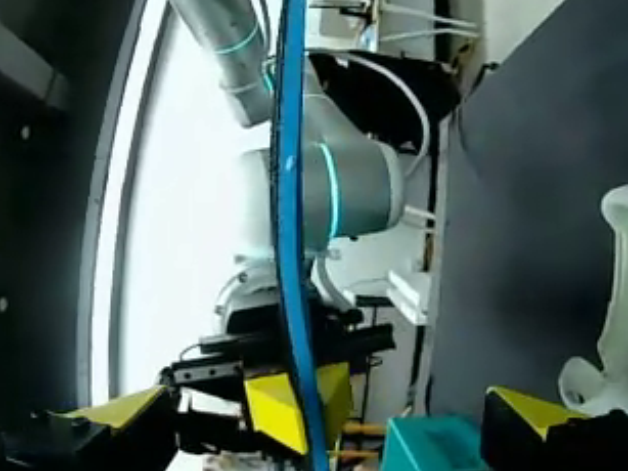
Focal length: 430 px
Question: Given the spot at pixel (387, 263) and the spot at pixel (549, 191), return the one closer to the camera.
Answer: The spot at pixel (549, 191).

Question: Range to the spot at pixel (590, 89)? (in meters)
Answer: About 0.42m.

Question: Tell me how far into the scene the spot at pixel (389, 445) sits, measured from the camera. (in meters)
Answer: About 0.72m.

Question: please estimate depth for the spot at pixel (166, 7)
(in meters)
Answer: About 3.23m.

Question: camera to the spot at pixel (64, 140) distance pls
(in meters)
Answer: About 2.82m.

